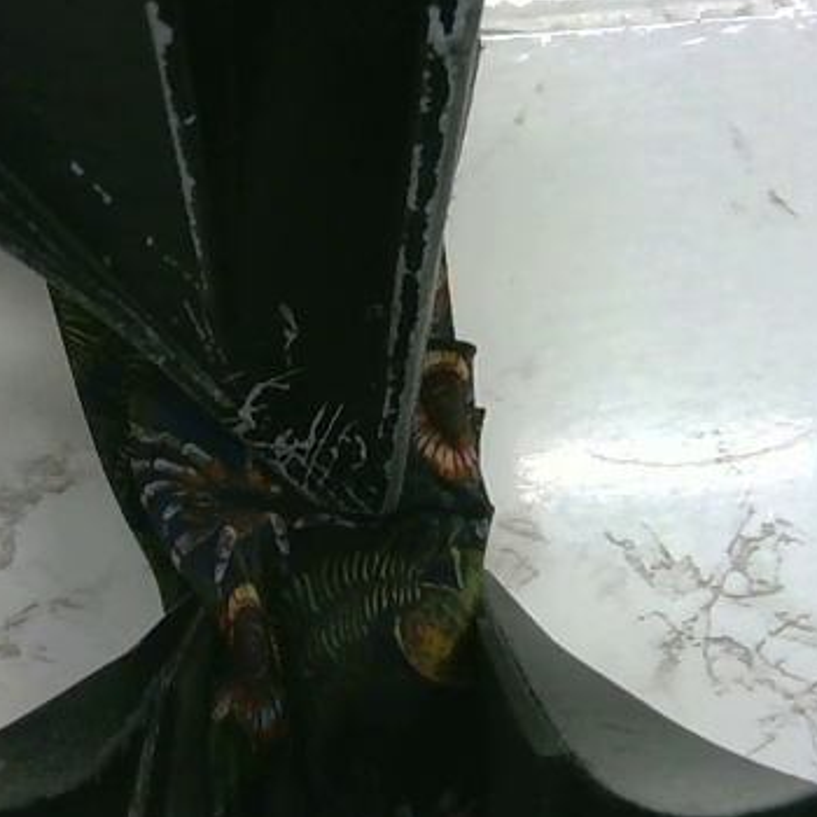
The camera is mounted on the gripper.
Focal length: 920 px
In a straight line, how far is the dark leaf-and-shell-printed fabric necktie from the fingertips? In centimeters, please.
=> 3.1cm.
